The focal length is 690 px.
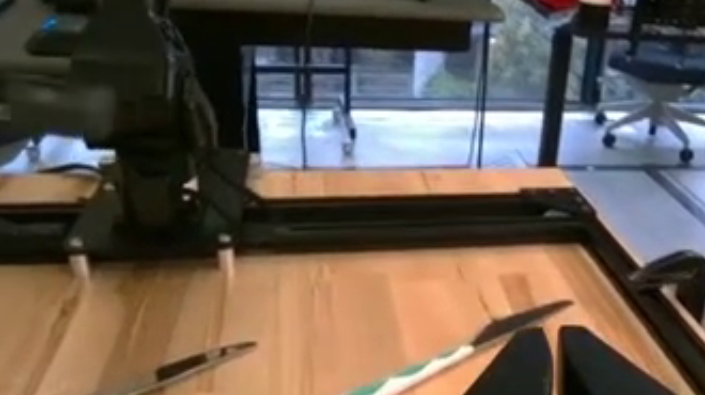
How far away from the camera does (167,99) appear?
21.57 inches

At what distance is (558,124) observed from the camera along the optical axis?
269.3cm

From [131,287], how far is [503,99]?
3143 mm

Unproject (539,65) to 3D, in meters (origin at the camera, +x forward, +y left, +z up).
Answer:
(3.409, -0.938, 0.666)

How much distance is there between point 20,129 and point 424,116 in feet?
10.649

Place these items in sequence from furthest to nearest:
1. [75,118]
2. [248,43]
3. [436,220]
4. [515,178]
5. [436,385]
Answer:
[248,43]
[515,178]
[436,220]
[436,385]
[75,118]

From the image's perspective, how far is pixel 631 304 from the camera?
1.714 ft

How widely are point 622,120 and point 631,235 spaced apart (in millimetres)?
1088

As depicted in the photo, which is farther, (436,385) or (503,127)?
(503,127)

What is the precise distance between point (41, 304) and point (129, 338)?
3.28 inches

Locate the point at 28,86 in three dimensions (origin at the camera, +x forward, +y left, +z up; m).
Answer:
(0.317, 0.130, 0.045)

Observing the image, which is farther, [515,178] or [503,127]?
[503,127]

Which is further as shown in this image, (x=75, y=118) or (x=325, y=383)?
(x=325, y=383)

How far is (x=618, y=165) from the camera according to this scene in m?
3.238

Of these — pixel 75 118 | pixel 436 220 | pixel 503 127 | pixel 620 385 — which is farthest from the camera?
pixel 503 127

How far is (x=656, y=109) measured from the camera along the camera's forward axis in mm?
3472

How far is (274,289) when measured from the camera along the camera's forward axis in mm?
553

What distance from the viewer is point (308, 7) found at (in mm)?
897

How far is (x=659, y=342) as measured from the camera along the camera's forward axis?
0.476 m

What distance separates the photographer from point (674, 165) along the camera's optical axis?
324.1 centimetres

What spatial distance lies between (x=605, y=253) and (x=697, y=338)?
0.144 meters

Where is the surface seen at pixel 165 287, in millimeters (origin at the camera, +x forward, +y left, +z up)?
(558, 138, -69)

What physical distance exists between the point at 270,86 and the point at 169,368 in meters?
3.091
